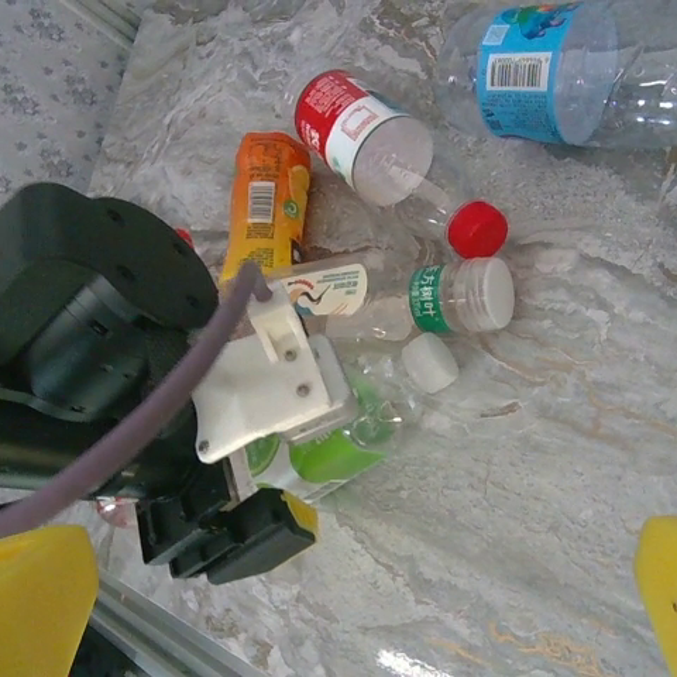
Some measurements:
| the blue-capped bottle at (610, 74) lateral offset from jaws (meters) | right: 0.123 |
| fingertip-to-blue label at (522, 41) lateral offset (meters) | right: 0.085 |
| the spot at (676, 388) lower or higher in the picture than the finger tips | higher |
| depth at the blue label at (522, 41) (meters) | 0.285 |
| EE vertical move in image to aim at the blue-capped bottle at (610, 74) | up |
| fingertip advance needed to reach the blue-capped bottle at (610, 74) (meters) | 0.230 |
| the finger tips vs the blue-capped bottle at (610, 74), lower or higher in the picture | lower |
